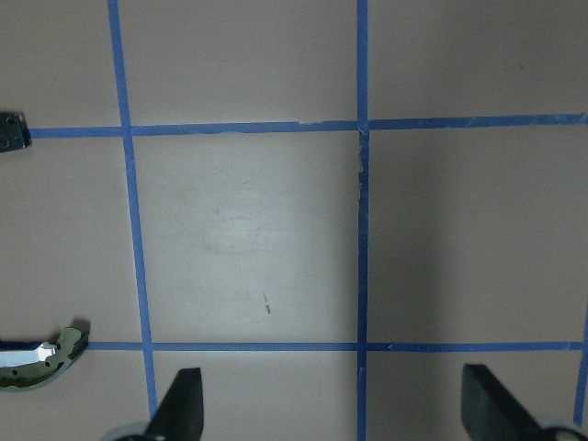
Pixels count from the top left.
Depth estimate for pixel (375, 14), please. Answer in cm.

Roughly 40.0 centimetres.

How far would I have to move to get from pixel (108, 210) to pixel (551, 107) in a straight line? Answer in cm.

Roughly 45.8 centimetres.

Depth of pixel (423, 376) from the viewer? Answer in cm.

Roughly 47.3 centimetres.

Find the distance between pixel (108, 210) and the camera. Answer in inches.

Roughly 17.8 inches.

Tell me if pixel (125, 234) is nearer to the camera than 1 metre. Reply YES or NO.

YES.

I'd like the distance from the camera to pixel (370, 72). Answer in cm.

Roughly 41.1 centimetres.

